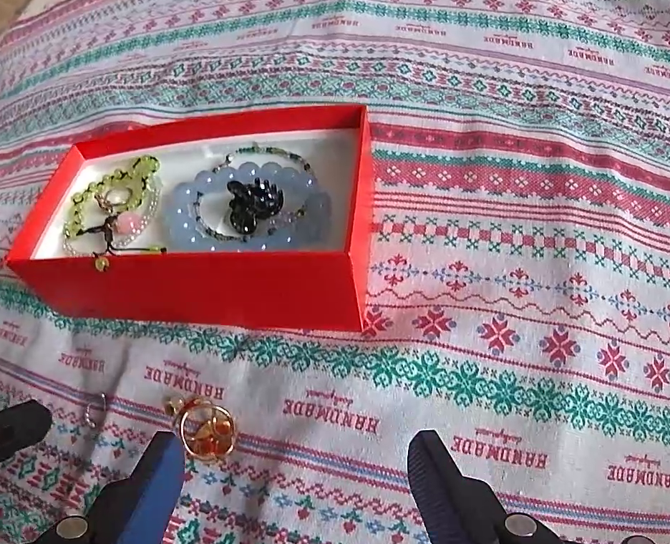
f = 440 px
Q1. Could you estimate how far pixel [601, 65] is from the camera?
A) 11.0 inches B) 16.9 inches
A1. A) 11.0 inches

Q2. Could you estimate how far pixel [245, 457] is from the camera?
A) 1.6 inches B) 3.3 inches C) 6.7 inches
A2. C) 6.7 inches

Q3. Could you estimate how far pixel [77, 128] is from the camera?
A) 12.6 inches B) 26.7 inches
A3. A) 12.6 inches

